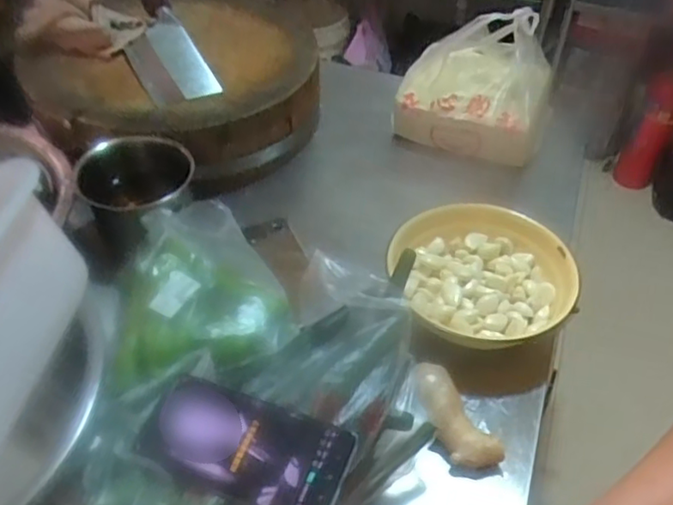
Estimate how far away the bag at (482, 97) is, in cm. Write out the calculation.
Edges: (395, 94), (549, 94)
Actual span ≈ 23.1 cm
Span in the image = 549 − 395 = 154 px
Focal length ≈ 630 px
Depth = focal length × actual span / span in the image = 630 × 23.1 / 154 = 94.5 cm
